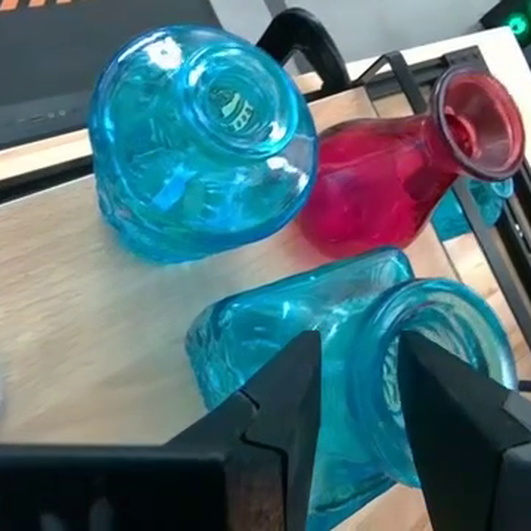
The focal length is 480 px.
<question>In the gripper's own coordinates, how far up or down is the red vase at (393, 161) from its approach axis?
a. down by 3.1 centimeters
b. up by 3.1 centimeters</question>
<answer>b</answer>
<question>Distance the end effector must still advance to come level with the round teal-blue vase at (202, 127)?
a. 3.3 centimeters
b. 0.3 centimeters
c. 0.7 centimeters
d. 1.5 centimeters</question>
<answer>a</answer>
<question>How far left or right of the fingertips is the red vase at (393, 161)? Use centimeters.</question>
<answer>Right by 1.8 centimeters</answer>
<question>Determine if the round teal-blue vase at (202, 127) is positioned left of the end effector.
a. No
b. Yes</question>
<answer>b</answer>
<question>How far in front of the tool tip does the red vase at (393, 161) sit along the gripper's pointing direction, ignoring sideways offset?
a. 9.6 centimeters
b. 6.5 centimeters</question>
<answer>a</answer>
